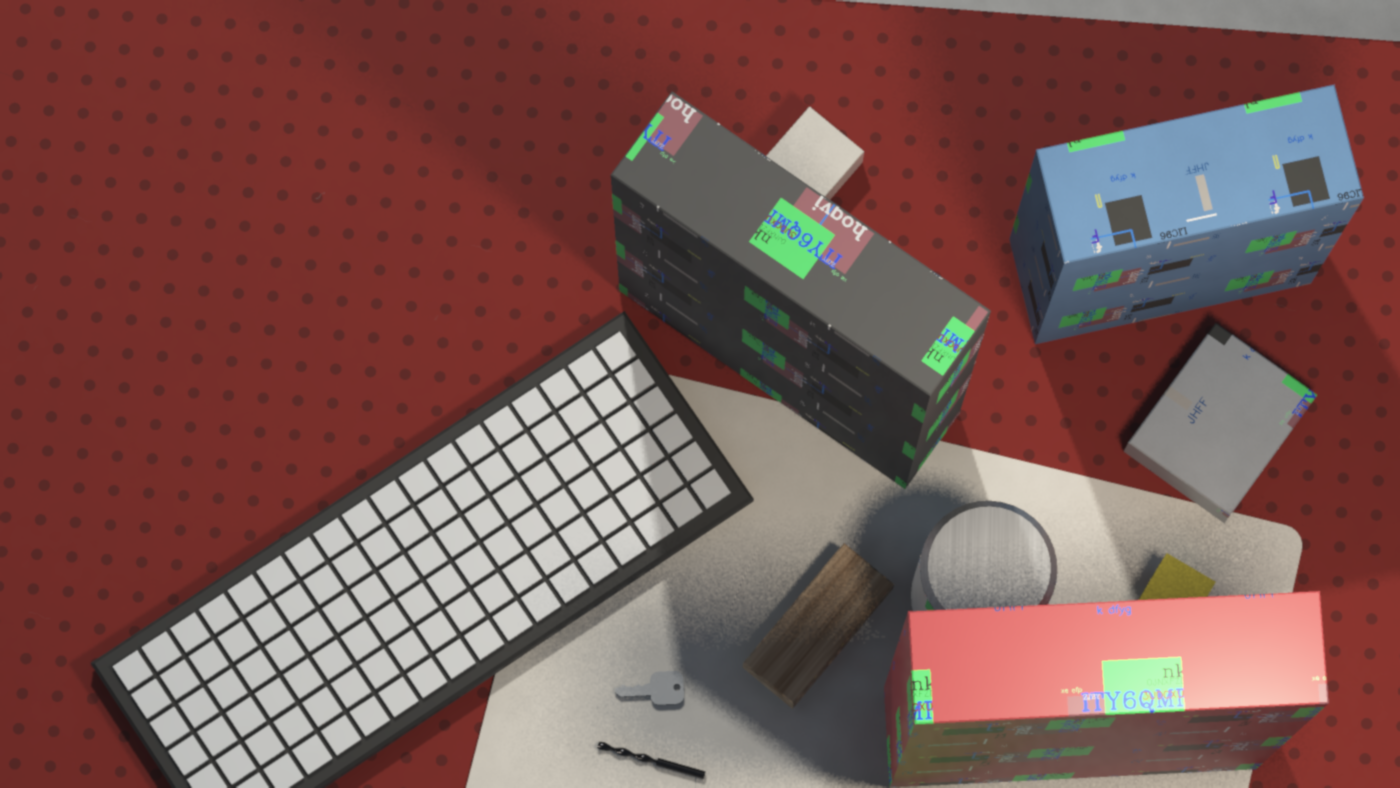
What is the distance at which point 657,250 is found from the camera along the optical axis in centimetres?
237.9

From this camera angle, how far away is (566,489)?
8.256 feet

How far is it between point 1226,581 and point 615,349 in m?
0.367

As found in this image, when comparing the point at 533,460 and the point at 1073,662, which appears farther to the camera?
the point at 533,460

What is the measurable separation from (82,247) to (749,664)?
451 mm

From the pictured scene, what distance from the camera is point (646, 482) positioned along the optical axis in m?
2.517

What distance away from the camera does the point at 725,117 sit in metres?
2.574

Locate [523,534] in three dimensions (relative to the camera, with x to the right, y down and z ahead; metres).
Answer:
(-0.099, 0.078, 2.508)

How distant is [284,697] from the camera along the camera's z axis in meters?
2.491

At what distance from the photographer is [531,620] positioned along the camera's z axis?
2.502m

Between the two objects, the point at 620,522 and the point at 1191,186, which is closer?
the point at 1191,186

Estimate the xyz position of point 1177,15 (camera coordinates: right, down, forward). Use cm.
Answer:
(37.9, -30.1, 356.7)

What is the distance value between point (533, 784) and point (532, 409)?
8.26 inches

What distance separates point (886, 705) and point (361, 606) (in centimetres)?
29.7

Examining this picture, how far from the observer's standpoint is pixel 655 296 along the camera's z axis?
2497mm

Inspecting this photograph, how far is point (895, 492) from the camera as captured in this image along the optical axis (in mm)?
2530
